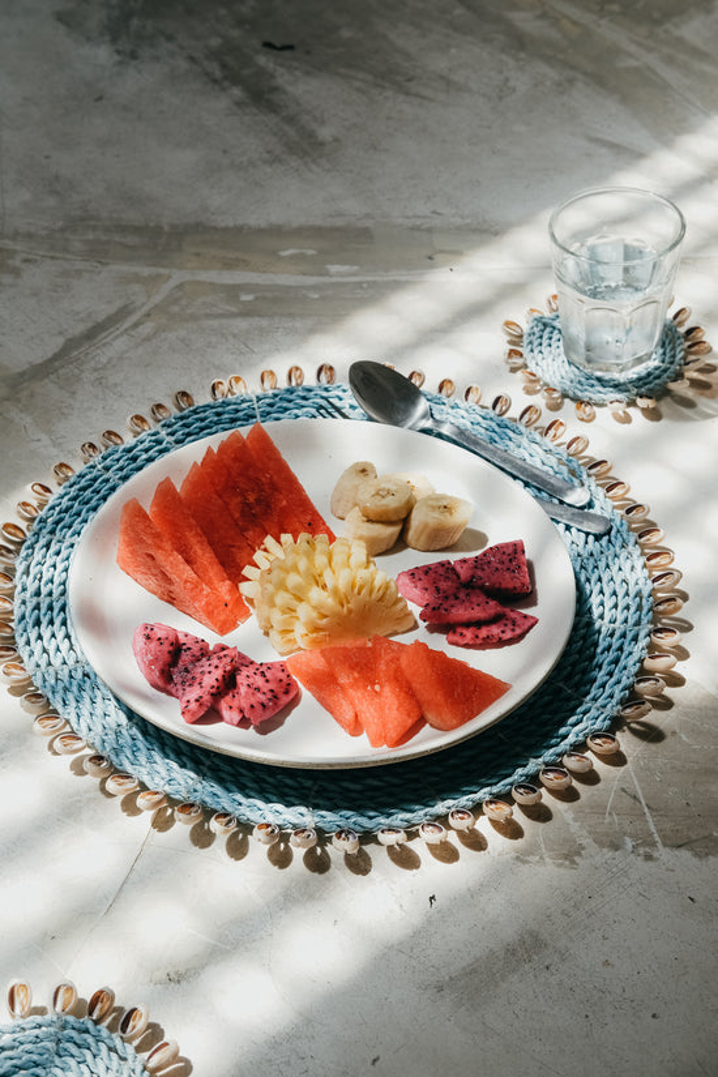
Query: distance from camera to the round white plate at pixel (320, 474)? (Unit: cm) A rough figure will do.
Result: I'd say 97 cm.
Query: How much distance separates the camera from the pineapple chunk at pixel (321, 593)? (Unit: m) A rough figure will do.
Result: Depth: 0.87 m.
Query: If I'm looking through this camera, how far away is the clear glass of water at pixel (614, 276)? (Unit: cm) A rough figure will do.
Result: About 106 cm from the camera.
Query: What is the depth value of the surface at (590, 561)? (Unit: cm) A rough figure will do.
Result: The surface at (590, 561) sits about 93 cm away.
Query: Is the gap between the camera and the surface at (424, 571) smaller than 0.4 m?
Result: no
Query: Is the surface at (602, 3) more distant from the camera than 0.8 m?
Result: yes
